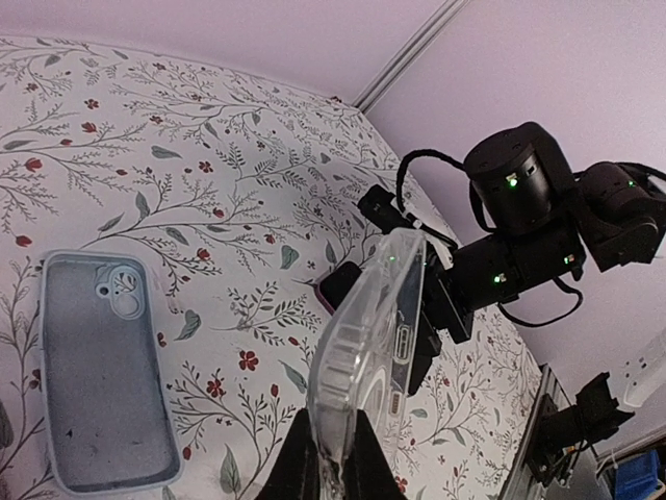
is pixel <539, 306> nearer to camera compared to pixel <476, 410>
Return a boolean.

false

What depth would a depth sensor at the camera report for pixel <619, 102> (inches)?

18.8

Work out how far pixel <543, 316> is from the camera's viewpoint. [inches]

24.8

Estimate the distance between the camera and pixel <311, 92>. [inches]

27.7

